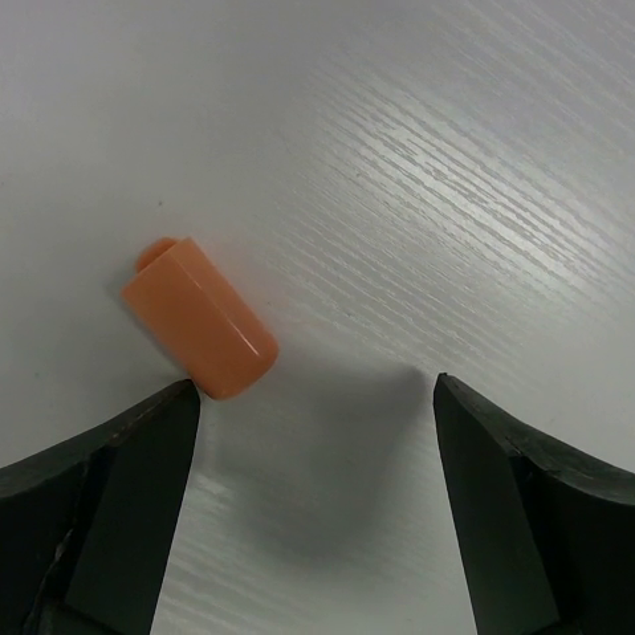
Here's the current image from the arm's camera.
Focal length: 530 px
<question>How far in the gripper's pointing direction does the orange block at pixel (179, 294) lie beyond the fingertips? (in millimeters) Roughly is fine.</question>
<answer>The orange block at pixel (179, 294): 11 millimeters.</answer>
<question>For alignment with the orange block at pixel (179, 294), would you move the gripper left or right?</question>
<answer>Left!</answer>
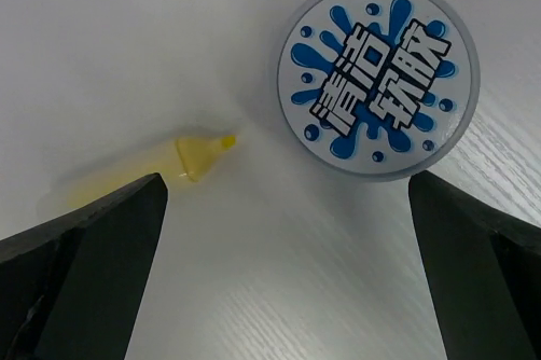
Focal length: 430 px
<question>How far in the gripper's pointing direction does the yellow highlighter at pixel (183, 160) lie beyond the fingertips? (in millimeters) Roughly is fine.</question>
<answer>The yellow highlighter at pixel (183, 160): 31 millimeters.</answer>
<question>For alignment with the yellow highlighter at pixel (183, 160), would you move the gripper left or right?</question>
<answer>Left!</answer>
